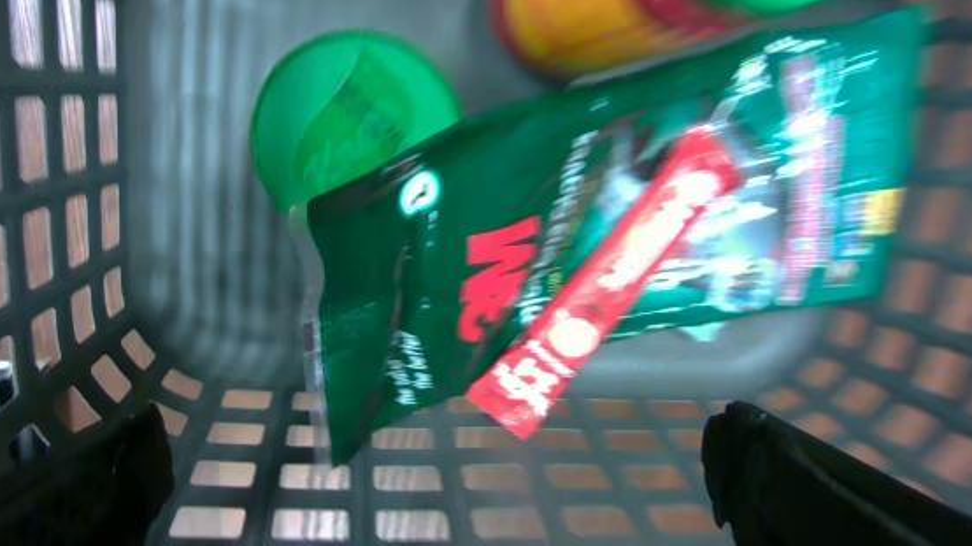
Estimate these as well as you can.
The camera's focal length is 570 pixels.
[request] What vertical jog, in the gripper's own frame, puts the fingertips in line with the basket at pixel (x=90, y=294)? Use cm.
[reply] down: 5
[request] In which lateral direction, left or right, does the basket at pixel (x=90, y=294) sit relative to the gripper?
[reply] left
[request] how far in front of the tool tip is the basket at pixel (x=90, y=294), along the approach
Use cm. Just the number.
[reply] 12
